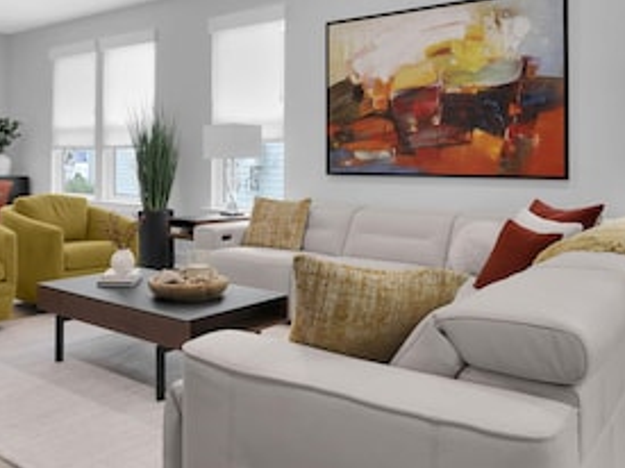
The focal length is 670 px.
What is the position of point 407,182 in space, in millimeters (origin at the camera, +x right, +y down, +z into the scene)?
(722, -414, 5167)

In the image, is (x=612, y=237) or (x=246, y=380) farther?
(x=612, y=237)

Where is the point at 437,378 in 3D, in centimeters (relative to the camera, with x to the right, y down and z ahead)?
(30, 34, 169)

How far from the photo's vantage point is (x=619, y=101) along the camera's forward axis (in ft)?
13.9

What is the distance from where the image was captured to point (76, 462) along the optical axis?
2.57 meters

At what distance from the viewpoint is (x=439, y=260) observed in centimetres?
459

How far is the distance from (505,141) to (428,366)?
3.22 metres

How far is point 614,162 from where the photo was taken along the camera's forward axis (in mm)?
4286

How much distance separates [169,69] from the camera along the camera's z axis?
6718 mm

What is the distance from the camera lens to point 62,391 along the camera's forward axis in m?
3.27

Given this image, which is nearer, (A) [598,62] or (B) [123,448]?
(B) [123,448]

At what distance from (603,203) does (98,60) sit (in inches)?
222

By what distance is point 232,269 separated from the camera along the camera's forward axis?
192 inches

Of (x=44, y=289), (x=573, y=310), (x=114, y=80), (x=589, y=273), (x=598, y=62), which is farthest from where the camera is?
(x=114, y=80)

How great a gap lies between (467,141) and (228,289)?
219cm

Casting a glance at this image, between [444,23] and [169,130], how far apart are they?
3136 millimetres

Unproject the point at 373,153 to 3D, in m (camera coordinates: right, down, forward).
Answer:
(0.47, -0.66, 5.27)

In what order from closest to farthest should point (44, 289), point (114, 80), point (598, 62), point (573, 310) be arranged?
point (573, 310), point (44, 289), point (598, 62), point (114, 80)

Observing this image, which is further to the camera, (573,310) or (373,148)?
(373,148)

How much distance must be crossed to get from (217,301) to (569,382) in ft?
6.82

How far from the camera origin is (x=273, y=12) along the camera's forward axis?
5.77 meters

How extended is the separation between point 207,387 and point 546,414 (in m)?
0.87

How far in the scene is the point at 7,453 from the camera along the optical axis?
2.62 m
